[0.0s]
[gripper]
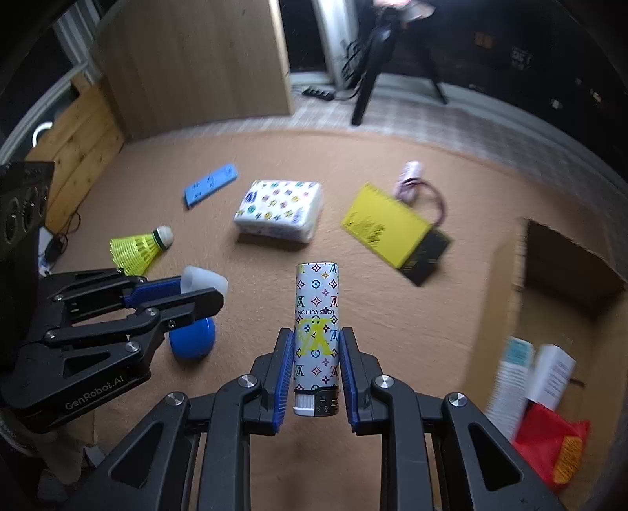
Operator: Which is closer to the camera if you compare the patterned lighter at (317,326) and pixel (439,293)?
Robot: patterned lighter at (317,326)
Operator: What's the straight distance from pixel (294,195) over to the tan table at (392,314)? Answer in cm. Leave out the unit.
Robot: 13.2
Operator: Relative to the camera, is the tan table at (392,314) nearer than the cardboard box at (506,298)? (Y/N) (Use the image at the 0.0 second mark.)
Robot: N
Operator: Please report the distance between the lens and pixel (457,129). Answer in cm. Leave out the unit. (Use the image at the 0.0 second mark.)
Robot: 26.6
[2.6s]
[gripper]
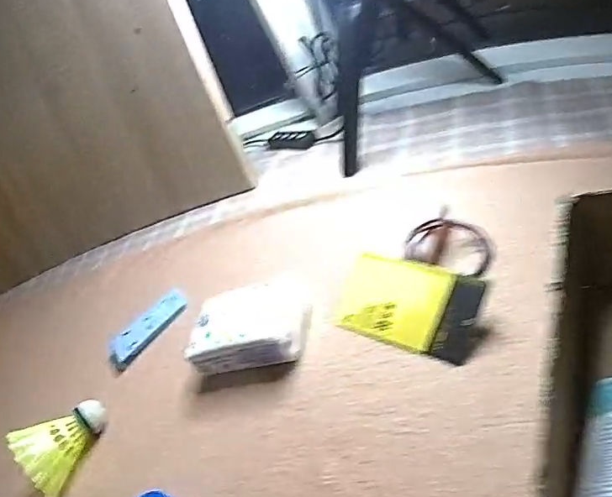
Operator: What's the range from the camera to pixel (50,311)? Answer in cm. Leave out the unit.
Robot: 59.7
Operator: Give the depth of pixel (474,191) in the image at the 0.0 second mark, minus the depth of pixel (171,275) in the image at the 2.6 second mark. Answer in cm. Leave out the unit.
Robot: -26.9
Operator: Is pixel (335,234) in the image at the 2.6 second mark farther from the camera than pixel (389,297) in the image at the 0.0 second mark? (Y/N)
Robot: Y
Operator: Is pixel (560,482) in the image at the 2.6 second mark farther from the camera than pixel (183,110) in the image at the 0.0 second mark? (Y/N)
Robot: N
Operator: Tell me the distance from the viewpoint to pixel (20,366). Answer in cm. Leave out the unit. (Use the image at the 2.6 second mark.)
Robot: 54.6
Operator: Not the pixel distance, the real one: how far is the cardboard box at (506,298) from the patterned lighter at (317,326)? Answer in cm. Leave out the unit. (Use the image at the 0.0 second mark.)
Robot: 12.3
